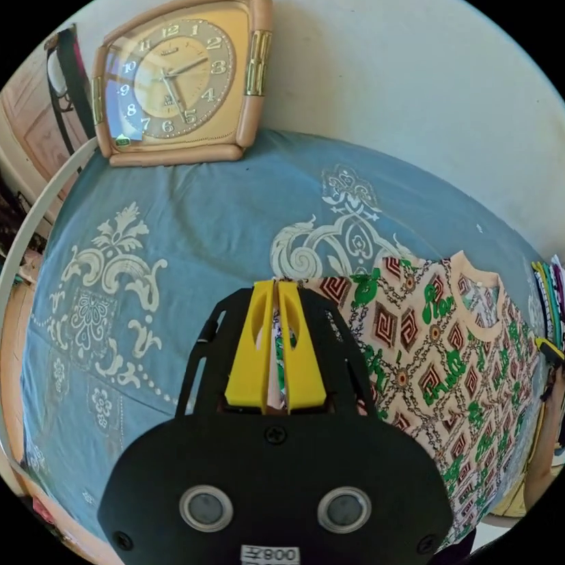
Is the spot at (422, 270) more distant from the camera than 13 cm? Yep.
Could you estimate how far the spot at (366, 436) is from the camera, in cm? 4.3 cm.
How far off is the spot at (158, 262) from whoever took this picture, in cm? 23.8 cm.
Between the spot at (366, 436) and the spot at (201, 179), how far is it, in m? 0.387 m.
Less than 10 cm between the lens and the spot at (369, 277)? Nope.
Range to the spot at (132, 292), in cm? 21.9 cm.
